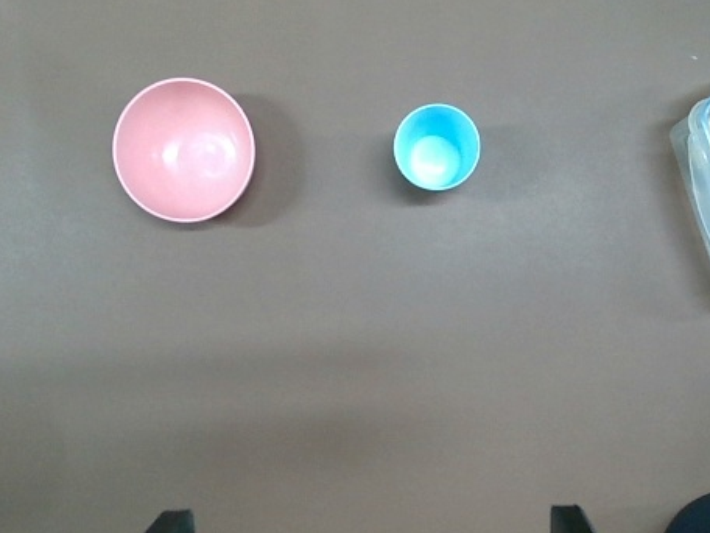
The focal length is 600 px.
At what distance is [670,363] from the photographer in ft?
1.94

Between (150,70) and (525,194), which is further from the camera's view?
(150,70)

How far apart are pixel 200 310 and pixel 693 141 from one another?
20.12 inches

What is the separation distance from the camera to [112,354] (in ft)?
2.14

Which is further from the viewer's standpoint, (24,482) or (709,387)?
(24,482)

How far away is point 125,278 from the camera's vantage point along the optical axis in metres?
0.65

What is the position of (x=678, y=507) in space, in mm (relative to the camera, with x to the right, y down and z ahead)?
(340, 254, 591)

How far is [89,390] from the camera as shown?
65.7 centimetres

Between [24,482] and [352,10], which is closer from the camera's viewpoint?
[352,10]

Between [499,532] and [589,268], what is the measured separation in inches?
11.52

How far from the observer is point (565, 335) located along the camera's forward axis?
602mm

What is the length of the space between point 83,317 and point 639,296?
57.9cm

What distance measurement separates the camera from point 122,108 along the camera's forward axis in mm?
650

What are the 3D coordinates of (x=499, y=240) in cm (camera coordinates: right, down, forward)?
(14.8, -2.6, 60.9)

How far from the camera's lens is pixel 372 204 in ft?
2.04

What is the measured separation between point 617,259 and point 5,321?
642mm

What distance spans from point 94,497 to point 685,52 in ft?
2.53

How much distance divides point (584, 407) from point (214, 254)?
0.42 meters

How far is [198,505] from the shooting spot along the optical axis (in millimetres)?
645

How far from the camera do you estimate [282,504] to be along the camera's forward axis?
635mm

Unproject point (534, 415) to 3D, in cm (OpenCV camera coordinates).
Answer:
(18.7, 15.5, 60.6)
